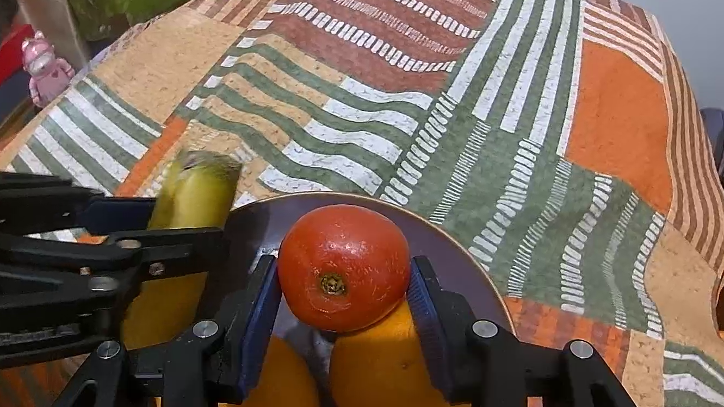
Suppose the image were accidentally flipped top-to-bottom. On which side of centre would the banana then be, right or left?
Left.
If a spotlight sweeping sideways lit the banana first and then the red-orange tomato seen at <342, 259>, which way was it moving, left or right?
Right.
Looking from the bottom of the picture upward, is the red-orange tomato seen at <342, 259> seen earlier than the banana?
Yes.
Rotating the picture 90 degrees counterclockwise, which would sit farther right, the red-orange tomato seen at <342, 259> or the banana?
The red-orange tomato.
